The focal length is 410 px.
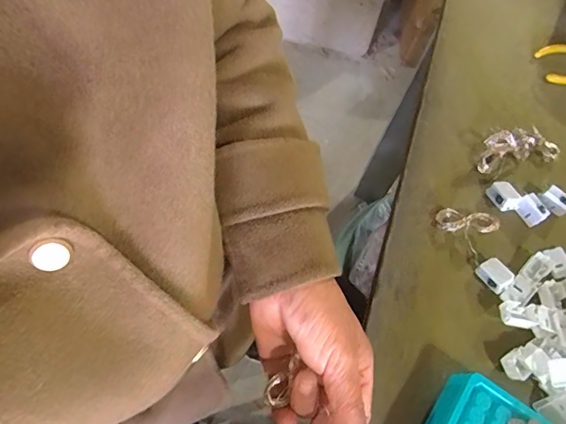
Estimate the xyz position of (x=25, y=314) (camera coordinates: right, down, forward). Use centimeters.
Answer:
(-10.5, 4.2, 16.7)

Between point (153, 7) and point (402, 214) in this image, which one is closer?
point (153, 7)

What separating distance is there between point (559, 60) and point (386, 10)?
105.5 cm

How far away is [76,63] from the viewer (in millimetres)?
167

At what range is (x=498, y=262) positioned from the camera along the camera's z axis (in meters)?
0.353

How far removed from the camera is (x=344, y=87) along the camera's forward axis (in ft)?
4.246

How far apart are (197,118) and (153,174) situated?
0.032 metres

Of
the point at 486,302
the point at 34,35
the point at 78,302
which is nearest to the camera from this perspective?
the point at 34,35

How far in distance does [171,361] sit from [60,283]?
0.066m

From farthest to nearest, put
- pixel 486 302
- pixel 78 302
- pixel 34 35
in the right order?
pixel 486 302 > pixel 78 302 > pixel 34 35

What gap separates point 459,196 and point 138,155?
0.309 m

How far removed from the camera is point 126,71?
173 millimetres

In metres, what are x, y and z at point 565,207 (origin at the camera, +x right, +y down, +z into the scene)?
(0.254, -0.004, 0.373)

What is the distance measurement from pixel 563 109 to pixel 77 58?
46.3 cm

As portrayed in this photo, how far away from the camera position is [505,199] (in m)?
0.372

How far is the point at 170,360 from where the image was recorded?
0.206 meters

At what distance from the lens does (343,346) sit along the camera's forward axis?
24.9 centimetres

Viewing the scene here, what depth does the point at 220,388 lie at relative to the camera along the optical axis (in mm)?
376

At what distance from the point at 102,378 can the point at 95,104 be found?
12.1cm

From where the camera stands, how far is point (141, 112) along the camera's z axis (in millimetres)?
181

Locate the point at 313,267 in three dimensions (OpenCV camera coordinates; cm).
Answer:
(1.9, 3.5, 25.6)

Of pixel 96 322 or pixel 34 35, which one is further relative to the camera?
pixel 96 322

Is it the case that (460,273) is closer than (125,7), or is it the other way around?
(125,7)
